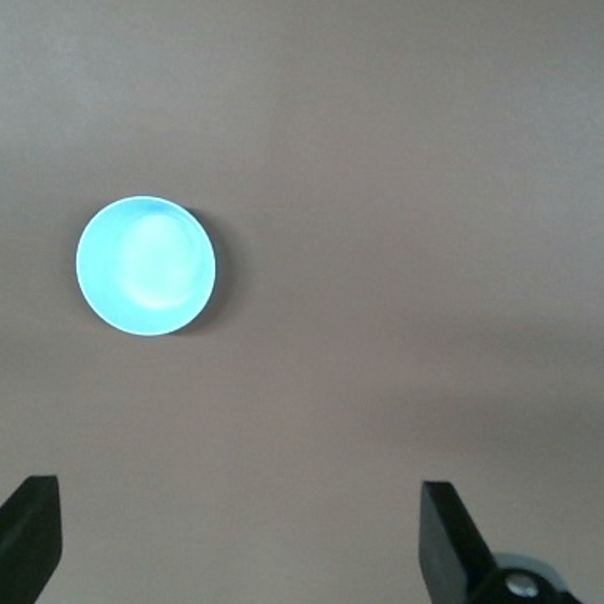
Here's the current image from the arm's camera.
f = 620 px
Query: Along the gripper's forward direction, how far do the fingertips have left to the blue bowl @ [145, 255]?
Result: It's 40.2 cm.
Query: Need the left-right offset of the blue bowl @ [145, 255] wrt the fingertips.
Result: Roughly 11.2 cm to the left for the blue bowl @ [145, 255].
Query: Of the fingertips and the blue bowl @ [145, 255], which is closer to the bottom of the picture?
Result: The fingertips are closer to the bottom edge than the blue bowl @ [145, 255].
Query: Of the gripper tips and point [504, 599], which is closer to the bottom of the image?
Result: Point [504, 599] is closer to the bottom edge than the gripper tips.
